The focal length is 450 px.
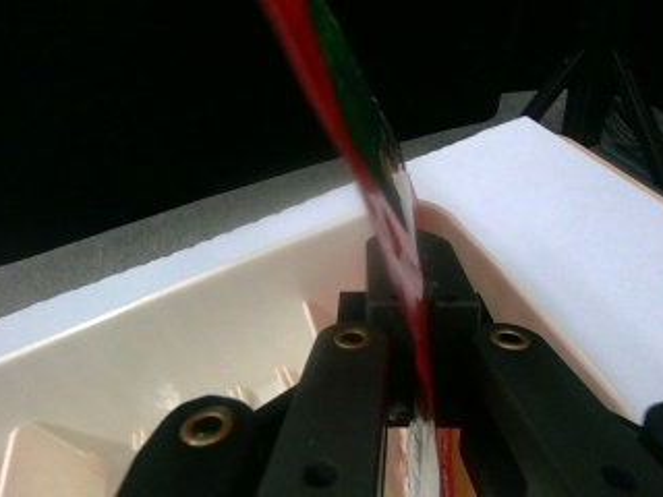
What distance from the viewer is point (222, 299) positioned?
19.6 centimetres

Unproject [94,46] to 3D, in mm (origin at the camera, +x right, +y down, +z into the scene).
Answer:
(-448, -384, 878)

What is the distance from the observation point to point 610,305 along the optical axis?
0.788 feet

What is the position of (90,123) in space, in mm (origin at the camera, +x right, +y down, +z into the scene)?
(-505, -264, 974)

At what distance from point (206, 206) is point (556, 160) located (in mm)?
1255

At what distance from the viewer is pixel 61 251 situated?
1.451 meters

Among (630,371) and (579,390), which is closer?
(579,390)

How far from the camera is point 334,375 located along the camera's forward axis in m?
0.065

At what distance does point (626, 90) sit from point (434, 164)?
3.451ft

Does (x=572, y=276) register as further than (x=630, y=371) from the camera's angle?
Yes

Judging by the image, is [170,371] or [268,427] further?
[170,371]

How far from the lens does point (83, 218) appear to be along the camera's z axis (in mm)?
1133

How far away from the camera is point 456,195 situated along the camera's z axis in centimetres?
33.0

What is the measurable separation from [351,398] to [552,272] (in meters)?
0.242

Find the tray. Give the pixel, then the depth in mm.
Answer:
[158,332], 195 mm

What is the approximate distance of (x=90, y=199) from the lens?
3.615 ft

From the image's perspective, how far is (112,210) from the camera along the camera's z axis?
1139 mm

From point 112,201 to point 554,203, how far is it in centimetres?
106.7
